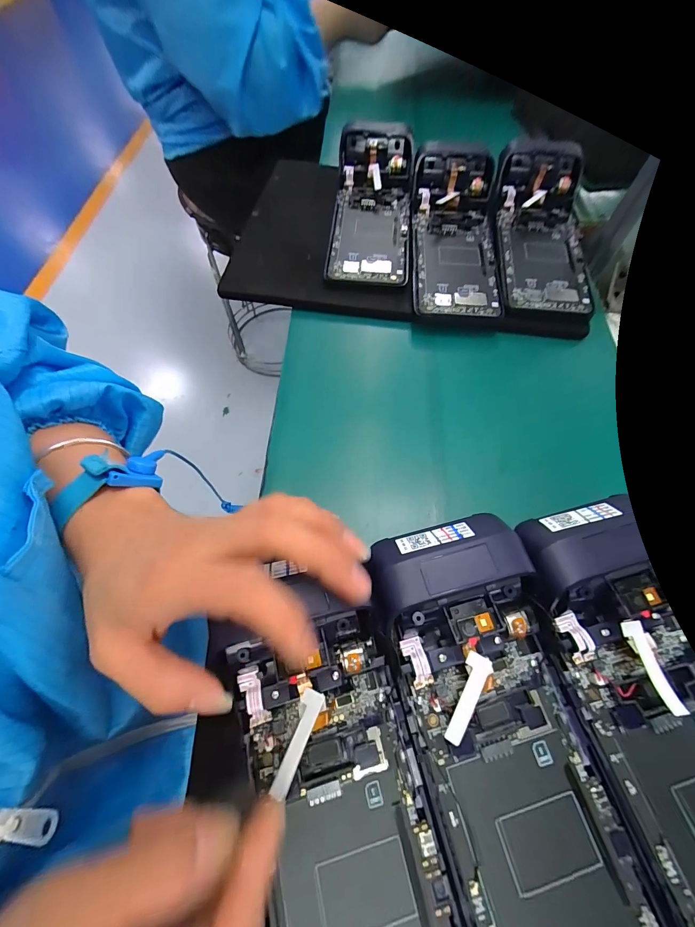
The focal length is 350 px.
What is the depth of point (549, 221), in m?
0.31
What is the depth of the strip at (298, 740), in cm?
15.7
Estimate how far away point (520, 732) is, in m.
0.13
